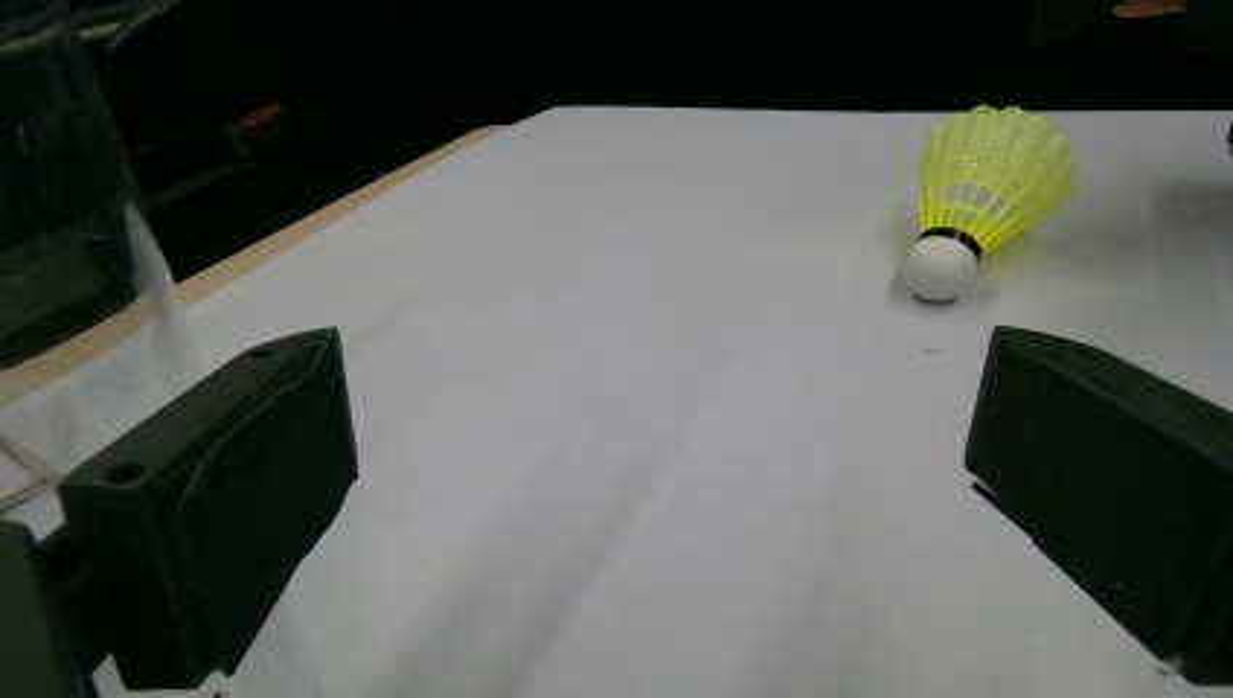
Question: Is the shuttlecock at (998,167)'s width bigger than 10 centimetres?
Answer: No.

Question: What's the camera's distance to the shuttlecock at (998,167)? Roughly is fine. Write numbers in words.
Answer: Twenty-six centimetres.

